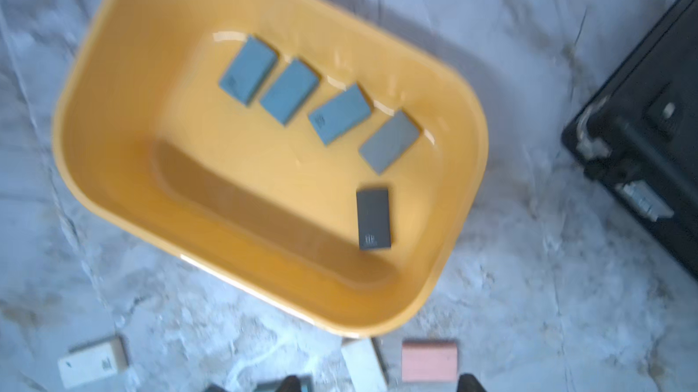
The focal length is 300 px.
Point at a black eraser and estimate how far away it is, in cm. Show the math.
Position in the image: (373, 218)
Endpoints: (358, 220), (390, 218)
Size in the image = √((390 - 358)² + (220 - 218)²) = 32 px
Real size ≈ 2.5 cm
Depth = focal length · real size / size in the image = 300 · 2.5 / 32 = 23.4 cm
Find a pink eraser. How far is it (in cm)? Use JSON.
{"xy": [430, 360], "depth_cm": 23.4}
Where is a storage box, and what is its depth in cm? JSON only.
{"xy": [262, 294], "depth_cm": 17.4}
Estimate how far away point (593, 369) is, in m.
0.245
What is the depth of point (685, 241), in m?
0.212
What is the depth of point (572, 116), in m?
0.243
